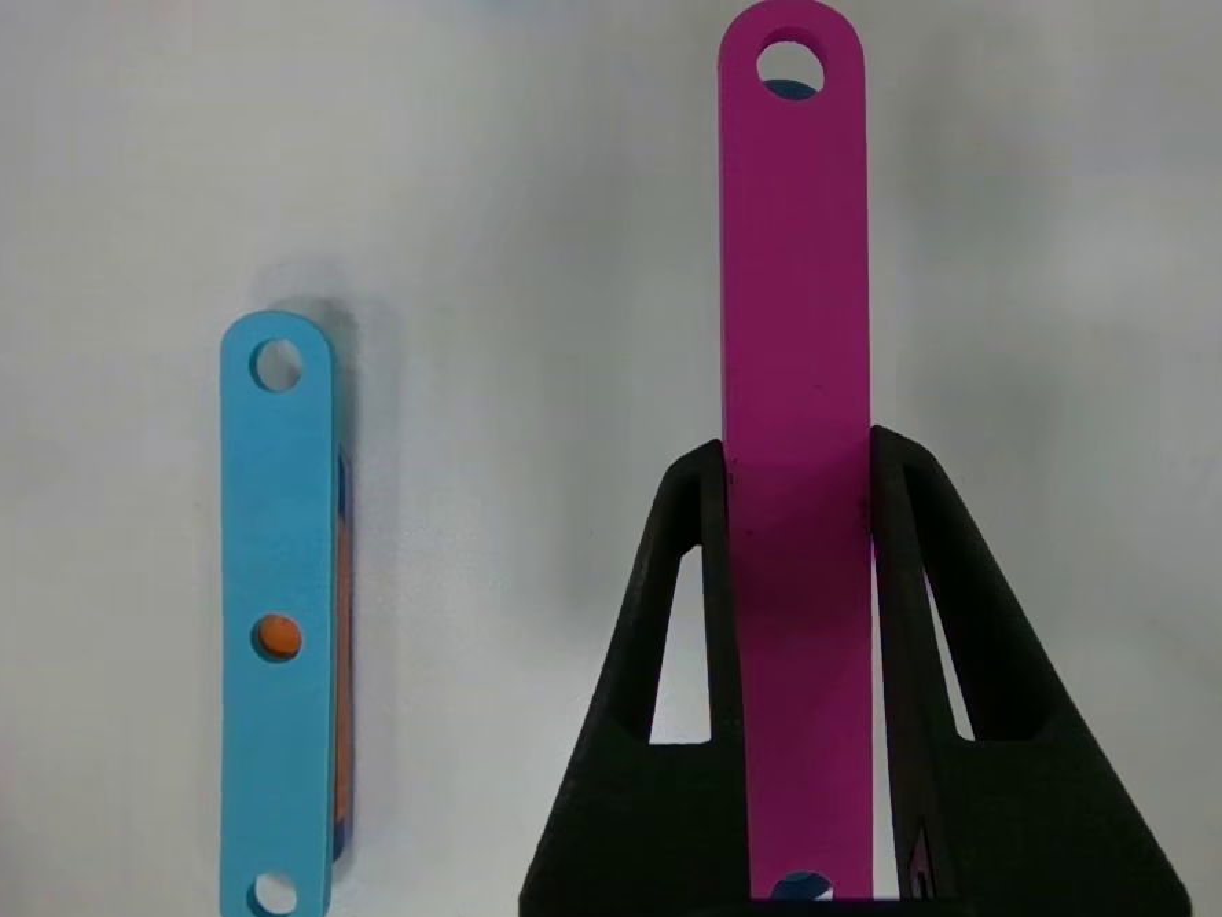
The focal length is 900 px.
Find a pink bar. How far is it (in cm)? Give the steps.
Position in the image: (797, 274)
Opposite edges: (724, 450), (869, 447)
Size in pixels = √((869 - 724)² + (450 - 447)²) = 145 px
True size ≈ 2.0 cm
Distance from the camera = focal length · true size / size in pixels = 900 · 2.0 / 145 = 12.4 cm
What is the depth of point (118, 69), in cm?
16.6
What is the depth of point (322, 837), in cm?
16.9
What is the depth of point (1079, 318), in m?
0.175
